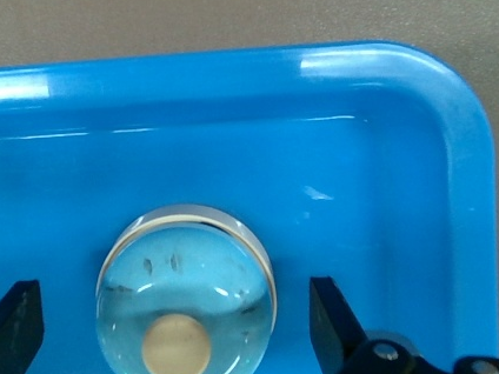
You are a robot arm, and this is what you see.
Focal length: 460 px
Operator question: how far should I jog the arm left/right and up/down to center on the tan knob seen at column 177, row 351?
0.1 in to the right, then 0.1 in down
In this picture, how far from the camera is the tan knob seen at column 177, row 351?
5.1 in
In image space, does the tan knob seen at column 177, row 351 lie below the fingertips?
yes
